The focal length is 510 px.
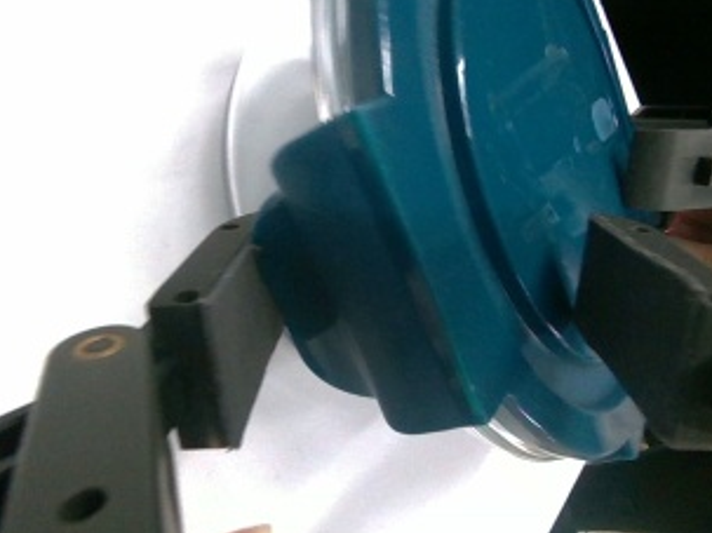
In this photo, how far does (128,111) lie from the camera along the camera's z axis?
12.6 cm

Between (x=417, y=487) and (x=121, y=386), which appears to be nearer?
(x=121, y=386)

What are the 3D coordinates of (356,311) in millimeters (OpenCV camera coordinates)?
(0, 7, 86)

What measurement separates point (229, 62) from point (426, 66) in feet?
0.28

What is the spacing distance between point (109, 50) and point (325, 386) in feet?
0.33

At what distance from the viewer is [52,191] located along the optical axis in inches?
4.34

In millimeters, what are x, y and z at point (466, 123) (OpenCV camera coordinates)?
(19, -24, 84)

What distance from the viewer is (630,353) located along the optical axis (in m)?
0.09

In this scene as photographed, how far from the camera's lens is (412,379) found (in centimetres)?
8.4

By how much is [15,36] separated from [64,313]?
0.06 m

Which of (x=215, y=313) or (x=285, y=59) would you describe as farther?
(x=285, y=59)

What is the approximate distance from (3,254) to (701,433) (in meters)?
0.13

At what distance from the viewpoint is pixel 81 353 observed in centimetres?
7.2

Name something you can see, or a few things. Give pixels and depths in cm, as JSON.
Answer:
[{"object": "teal clip", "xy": [370, 308], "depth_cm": 8.4}]

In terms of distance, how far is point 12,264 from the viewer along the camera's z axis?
103 mm

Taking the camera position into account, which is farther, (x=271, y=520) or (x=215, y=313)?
(x=271, y=520)

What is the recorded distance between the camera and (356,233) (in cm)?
7.9

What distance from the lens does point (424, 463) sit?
0.16 metres
